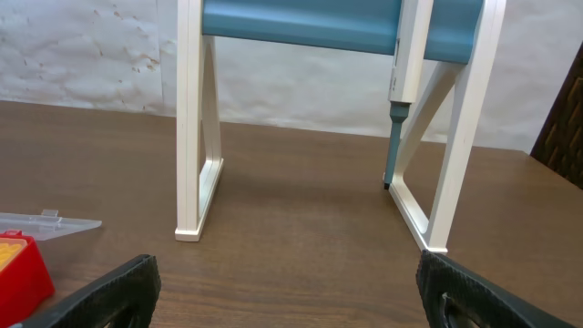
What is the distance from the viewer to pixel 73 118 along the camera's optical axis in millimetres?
561

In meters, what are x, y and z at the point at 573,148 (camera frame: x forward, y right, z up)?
(0.688, 0.658, 0.039)

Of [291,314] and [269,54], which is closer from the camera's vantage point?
[291,314]

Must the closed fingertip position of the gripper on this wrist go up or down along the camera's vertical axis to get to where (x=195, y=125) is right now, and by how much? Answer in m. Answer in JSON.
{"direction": "up", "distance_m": 0.071}

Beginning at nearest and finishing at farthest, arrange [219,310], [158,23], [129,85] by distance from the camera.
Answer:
[219,310] < [158,23] < [129,85]

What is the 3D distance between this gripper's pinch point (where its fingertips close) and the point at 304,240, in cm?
26.5

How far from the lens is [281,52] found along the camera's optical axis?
0.570 m

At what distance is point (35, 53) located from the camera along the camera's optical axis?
0.562 meters

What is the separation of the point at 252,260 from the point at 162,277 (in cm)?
9.1

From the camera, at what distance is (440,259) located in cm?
8.9

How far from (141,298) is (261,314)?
0.683ft

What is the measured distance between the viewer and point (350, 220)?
15.60 inches

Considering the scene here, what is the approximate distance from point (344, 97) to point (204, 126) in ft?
1.038

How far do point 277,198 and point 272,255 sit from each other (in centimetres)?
10.6

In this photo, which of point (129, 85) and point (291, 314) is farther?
point (129, 85)

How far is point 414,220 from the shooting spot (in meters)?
0.388

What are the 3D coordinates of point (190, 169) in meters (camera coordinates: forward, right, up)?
(0.311, -0.103, -0.004)

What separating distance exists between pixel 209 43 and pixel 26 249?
0.247m

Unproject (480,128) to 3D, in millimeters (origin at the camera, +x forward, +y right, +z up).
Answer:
(643, 414, 82)

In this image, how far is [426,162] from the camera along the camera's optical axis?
1.868ft

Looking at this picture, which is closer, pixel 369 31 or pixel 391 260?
pixel 369 31

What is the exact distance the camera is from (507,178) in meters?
0.550

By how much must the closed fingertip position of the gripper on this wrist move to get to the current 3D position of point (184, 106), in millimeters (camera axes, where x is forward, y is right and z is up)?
(192, -103, 89)

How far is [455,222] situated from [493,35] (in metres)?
0.248

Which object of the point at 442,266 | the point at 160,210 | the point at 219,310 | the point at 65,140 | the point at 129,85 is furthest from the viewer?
the point at 129,85

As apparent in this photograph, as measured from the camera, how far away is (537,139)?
2.153 feet

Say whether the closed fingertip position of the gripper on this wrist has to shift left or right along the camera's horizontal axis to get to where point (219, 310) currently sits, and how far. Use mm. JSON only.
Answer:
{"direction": "left", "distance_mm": 64}
